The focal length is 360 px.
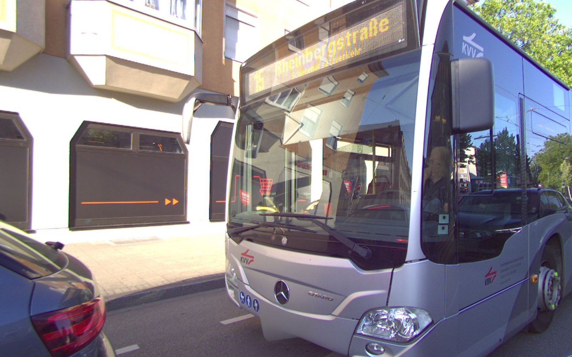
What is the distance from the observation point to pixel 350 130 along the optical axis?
2.96 meters

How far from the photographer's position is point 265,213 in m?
3.56

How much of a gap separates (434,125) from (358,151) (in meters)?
1.47

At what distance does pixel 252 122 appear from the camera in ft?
13.9

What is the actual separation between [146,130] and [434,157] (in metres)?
8.71

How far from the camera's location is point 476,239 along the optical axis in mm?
6647

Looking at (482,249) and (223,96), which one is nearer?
(223,96)

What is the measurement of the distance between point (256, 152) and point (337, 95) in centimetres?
133

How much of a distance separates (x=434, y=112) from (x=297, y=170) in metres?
2.64

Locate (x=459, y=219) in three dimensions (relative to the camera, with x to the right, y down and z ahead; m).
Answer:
(1.44, 0.33, 2.98)

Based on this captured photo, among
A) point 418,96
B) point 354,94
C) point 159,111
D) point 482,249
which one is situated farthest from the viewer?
point 159,111

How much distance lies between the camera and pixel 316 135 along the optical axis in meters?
3.27

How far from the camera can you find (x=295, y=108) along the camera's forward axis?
11.4 feet

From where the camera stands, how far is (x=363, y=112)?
2.85 m

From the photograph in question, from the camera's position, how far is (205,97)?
3897 millimetres

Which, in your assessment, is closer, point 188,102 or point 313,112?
point 313,112

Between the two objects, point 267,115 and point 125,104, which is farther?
point 125,104

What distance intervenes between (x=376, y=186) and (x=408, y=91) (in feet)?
10.4

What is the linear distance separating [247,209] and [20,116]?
249 inches

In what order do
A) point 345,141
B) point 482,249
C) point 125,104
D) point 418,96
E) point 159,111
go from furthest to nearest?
point 159,111
point 125,104
point 482,249
point 345,141
point 418,96

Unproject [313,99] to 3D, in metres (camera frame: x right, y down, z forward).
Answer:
(0.24, -0.68, 3.21)

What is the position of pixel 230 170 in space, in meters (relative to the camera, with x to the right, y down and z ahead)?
(-0.62, -0.08, 3.98)

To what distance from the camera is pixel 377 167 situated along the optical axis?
179 inches
